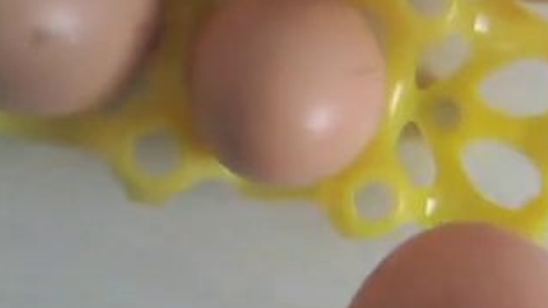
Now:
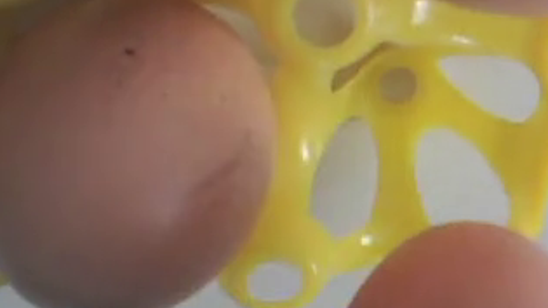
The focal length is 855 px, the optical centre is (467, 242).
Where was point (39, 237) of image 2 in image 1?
[245, 97]
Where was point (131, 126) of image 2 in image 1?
[311, 32]
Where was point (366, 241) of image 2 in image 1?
[430, 203]
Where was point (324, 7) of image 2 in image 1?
out of view
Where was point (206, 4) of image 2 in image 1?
out of view
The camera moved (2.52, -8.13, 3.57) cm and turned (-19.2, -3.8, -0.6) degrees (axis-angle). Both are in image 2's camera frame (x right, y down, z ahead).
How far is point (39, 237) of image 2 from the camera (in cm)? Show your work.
Match in image 1: (245, 97)
Lens distortion: small
Corrected for the turn = (245, 97) rotated by (19.2, 3.8, 0.6) degrees = (285, -226)
Shift in y = -226 - 237 = -463 px
Pixels from centre = -226 - 242 = -468 px
Depth = (focal length * move down - pixels from centre * move ahead) / shift = (855 * (-8.13) - (-468) * 3.57) / (-463) = (-6951.15 - (-1670.76)) / (-463) = -5280.39 / (-463) = 11.4 cm
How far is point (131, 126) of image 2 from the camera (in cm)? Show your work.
Match in image 1: (311, 32)
Lens distortion: small
Corrected for the turn = (311, 32) rotated by (19.2, 3.8, 0.6) degrees = (354, -310)
Shift in y = -310 - 126 = -436 px
Pixels from centre = -310 - 242 = -552 px
Depth = (focal length * move down - pixels from centre * move ahead) / shift = (855 * (-8.13) - (-552) * 3.57) / (-436) = (-6951.15 - (-1970.64)) / (-436) = -4980.51 / (-436) = 11.4 cm
